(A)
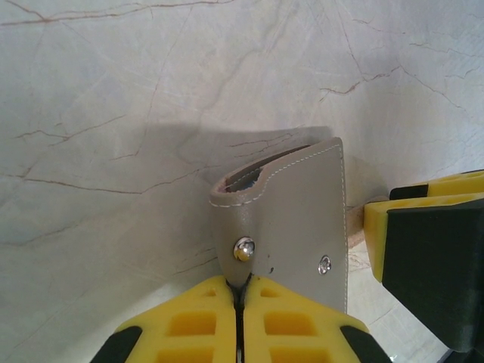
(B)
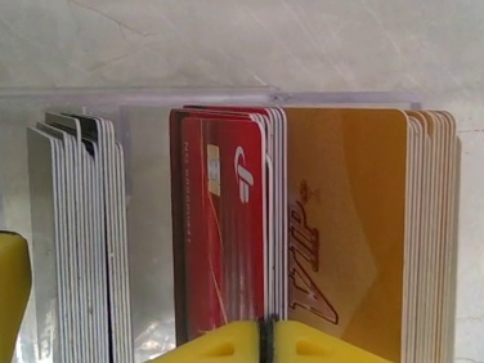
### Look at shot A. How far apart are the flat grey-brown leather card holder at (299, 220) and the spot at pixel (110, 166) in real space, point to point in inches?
2.9

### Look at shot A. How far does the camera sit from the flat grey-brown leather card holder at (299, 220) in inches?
4.7

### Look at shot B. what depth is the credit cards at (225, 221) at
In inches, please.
4.6

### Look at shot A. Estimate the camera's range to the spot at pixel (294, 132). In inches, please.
5.0

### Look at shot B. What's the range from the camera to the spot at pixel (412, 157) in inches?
4.0

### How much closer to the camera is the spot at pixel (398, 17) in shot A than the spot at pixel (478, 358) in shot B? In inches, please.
1.5

